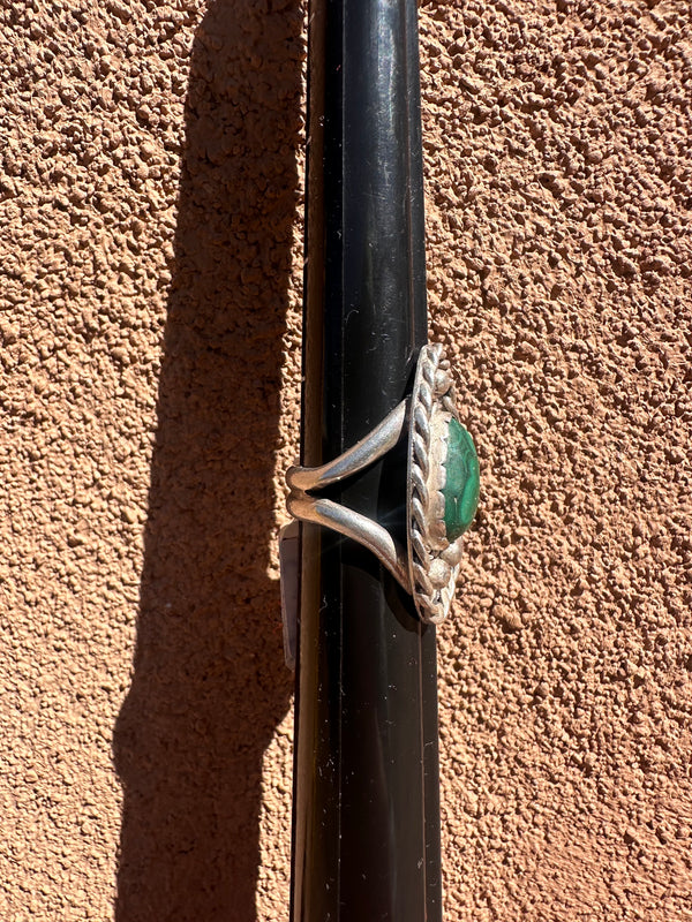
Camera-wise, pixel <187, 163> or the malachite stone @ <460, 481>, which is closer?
the malachite stone @ <460, 481>
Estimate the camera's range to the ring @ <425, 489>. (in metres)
0.158 m
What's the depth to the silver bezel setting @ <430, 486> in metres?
0.160 m
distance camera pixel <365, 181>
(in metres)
0.168 m
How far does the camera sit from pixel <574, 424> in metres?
0.209 m
